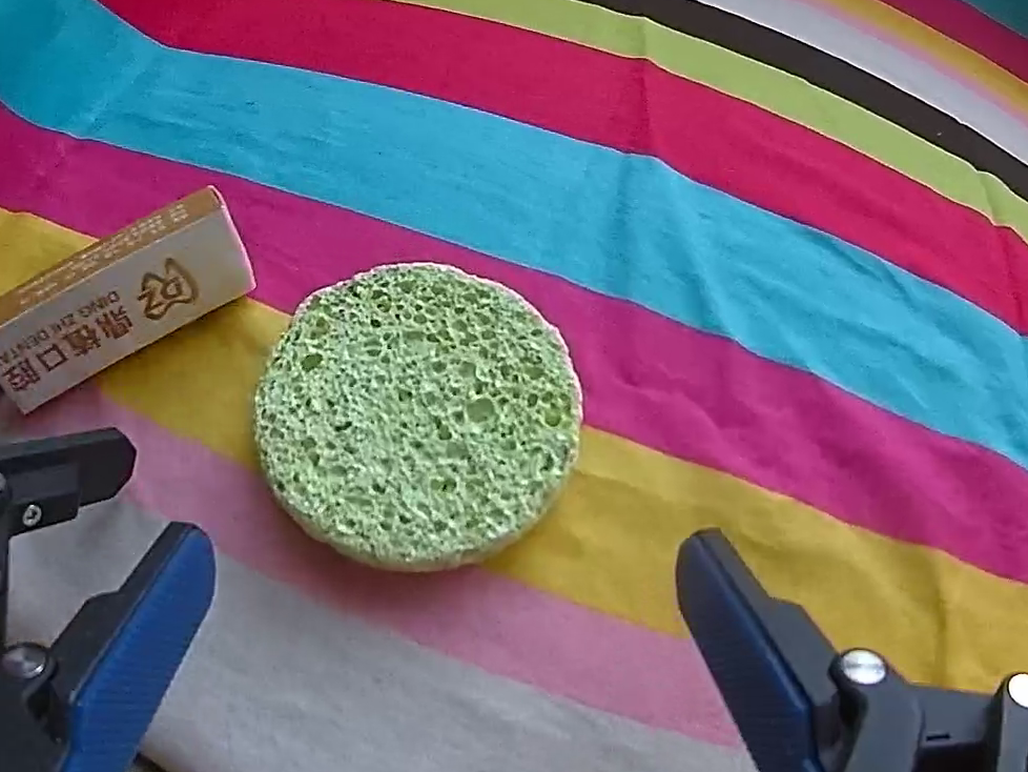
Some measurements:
1. check: width of the round green sponge < 12 cm?
(A) Yes
(B) No
(A)
2. distance from camera to the round green sponge?
(A) 29 cm
(B) 15 cm
(B)
3. Please estimate how far the round green sponge near (416, 395) lies from the striped cloth near (889, 225).
(A) 20 cm
(B) 10 cm
(C) 42 cm
(A)
